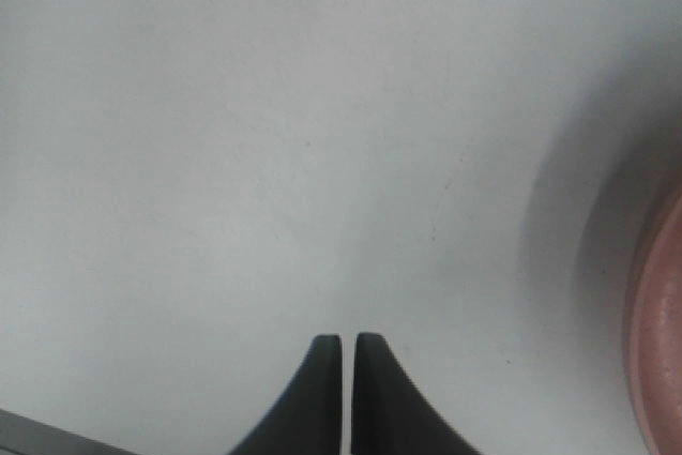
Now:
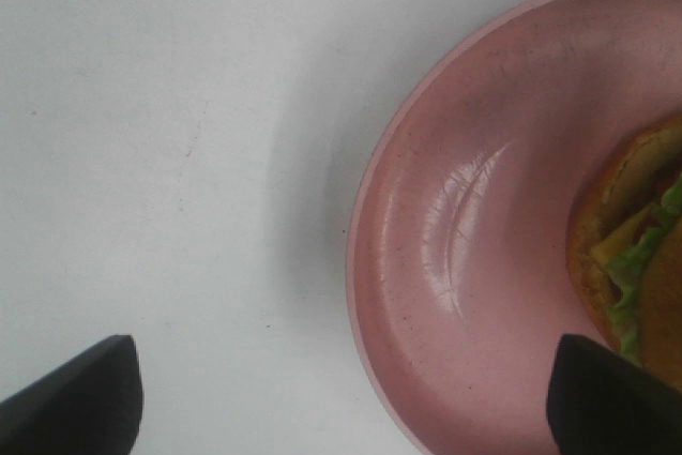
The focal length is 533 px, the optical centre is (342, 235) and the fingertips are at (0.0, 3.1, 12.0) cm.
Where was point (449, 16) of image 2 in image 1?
out of view
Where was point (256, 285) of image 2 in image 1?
[500, 318]
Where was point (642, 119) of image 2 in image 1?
out of view
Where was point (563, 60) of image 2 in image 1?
out of view
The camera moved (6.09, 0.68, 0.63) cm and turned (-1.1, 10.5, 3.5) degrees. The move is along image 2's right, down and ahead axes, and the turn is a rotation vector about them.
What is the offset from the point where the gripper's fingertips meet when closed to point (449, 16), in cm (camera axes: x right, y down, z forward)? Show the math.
Match in image 1: out of view, so can't triangulate
Depth by eye: about 20.8 cm
Right of the camera = (x - centre x) * depth / focal length = (449 - 342) * 20.8 / 533 = 4.2 cm
Down from the camera = (y - centre y) * depth / focal length = (16 - 235) * 20.8 / 533 = -8.5 cm
From the fingertips = (right, down, depth) - fingertips = (4.2, -8.5, 20.8) - (0.0, 3.1, 12.0) = (4.2, -11.6, 8.8) cm
Is that point where the fingertips would close? no
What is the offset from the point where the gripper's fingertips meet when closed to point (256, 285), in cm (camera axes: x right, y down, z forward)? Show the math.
Match in image 1: (500, 318)
Lens distortion: small
Corrected for the turn = (500, 318) rotated by (1.1, -10.5, -3.5) degrees = (402, 298)
Shift in x = 402 - 256 = 146 px
Pixels from centre = 402 - 342 = 60 px
Depth = (focal length * move right - pixels from centre * move ahead) / shift = (533 * 6.09 - 60 * 0.63) / 146 = (3245.97 - 37.8) / 146 = 3208.17 / 146 = 22.0 cm
Right of the camera = (x - centre x) * depth / focal length = (256 - 342) * 22.0 / 533 = -3.5 cm
Down from the camera = (y - centre y) * depth / focal length = (285 - 235) * 22.0 / 533 = 2.1 cm
From the fingertips = (right, down, depth) - fingertips = (-3.5, 2.1, 22.0) - (0.0, 3.1, 12.0) = (-3.5, -1.0, 10.0) cm
Is that point where the fingertips would close? no
